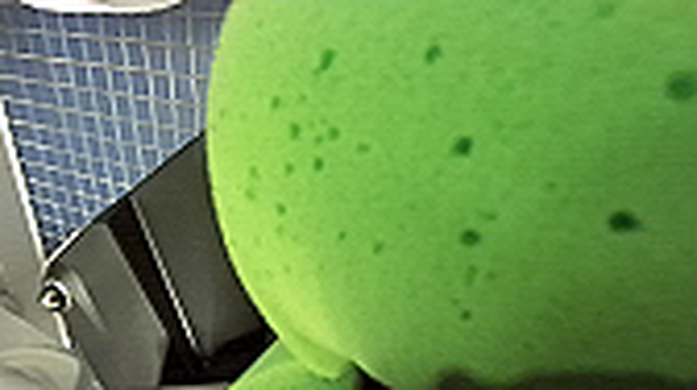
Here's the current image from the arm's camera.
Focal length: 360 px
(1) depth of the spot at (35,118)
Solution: 0.811 meters, roughly.
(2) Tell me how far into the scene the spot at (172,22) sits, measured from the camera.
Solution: About 0.612 meters.
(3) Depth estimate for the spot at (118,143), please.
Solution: It's roughly 0.757 meters from the lens.
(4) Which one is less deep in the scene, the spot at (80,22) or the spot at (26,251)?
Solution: The spot at (80,22).
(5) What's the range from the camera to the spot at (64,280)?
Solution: Depth: 0.514 meters.
